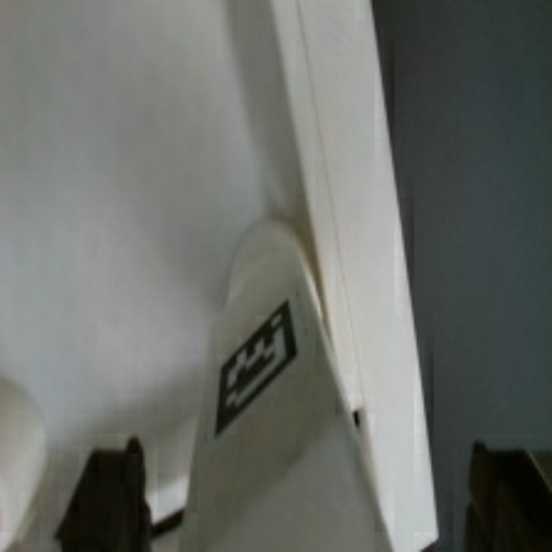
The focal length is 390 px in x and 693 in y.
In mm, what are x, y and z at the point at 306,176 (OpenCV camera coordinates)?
(9, -18, 131)

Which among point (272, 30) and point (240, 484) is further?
point (272, 30)

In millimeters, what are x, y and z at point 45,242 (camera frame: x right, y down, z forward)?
(-94, -7, 156)

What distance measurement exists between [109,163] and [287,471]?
119mm

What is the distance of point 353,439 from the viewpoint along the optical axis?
6.6cm

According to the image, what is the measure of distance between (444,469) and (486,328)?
43 mm

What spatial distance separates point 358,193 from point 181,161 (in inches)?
2.77

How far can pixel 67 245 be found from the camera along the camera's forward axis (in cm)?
15.7

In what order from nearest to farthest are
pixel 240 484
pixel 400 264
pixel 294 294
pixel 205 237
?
pixel 240 484
pixel 294 294
pixel 400 264
pixel 205 237

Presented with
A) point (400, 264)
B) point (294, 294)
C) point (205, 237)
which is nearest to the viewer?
point (294, 294)

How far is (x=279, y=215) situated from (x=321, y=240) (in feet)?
0.10

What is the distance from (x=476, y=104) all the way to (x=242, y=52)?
3.79 inches

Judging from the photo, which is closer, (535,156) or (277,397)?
(277,397)

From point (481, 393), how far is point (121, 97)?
0.570 ft

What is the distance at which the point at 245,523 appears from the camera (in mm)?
66

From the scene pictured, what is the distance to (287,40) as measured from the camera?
12.3 cm

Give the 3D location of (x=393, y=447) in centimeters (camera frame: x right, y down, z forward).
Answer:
(4.4, 3.8, 15.1)

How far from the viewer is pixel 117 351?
0.17 m

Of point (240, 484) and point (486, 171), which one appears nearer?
point (240, 484)

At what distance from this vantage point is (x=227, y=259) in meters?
0.16

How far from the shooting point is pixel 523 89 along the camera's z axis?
161 mm

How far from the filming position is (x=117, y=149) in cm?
15.2

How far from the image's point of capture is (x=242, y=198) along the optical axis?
0.16 metres
